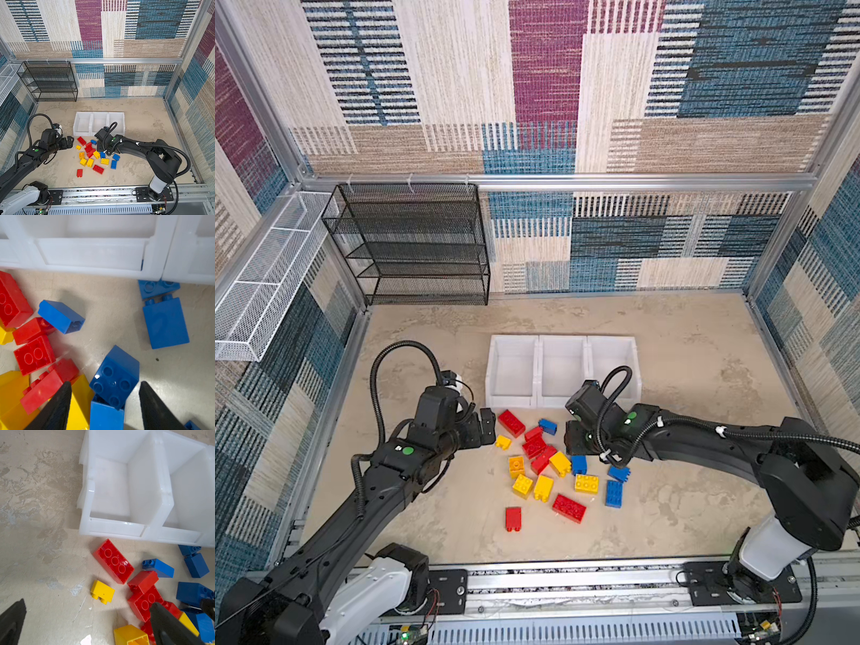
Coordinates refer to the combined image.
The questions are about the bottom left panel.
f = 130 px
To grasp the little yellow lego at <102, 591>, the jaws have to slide right.
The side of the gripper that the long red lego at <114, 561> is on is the right.
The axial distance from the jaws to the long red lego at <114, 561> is 11.3cm.
